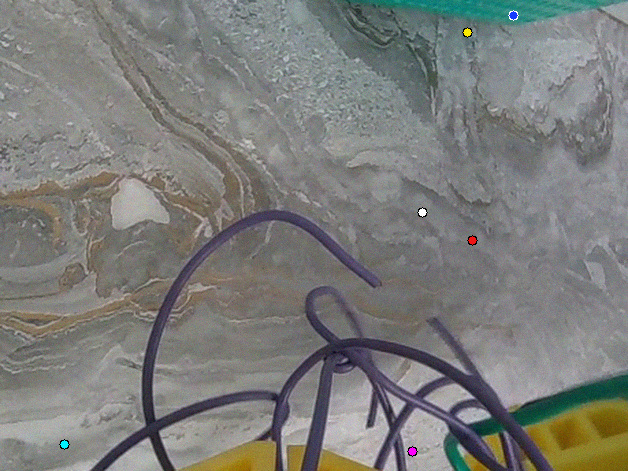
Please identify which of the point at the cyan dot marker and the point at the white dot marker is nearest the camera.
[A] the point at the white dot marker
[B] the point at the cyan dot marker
[B] the point at the cyan dot marker
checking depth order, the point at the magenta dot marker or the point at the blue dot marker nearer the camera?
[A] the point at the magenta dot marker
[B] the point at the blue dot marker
[A] the point at the magenta dot marker
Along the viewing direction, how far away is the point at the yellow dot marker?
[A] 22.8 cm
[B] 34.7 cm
[B] 34.7 cm
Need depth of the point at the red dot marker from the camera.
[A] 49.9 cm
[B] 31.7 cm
[B] 31.7 cm
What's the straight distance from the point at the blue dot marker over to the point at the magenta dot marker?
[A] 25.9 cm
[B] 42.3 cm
[A] 25.9 cm
